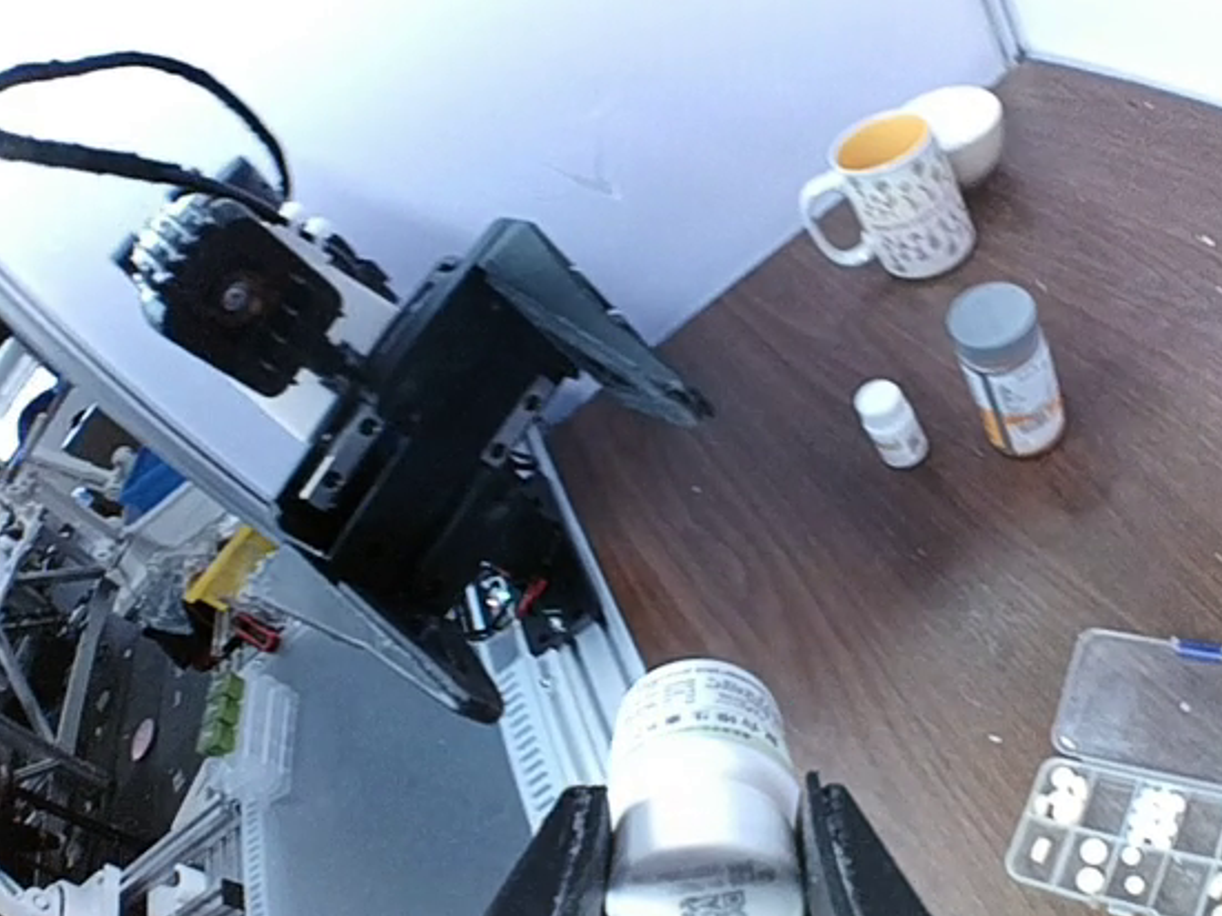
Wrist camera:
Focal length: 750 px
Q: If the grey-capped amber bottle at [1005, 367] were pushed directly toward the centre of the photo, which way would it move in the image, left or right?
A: left
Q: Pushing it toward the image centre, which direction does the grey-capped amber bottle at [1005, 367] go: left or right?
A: left
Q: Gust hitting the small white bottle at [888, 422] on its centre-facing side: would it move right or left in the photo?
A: right
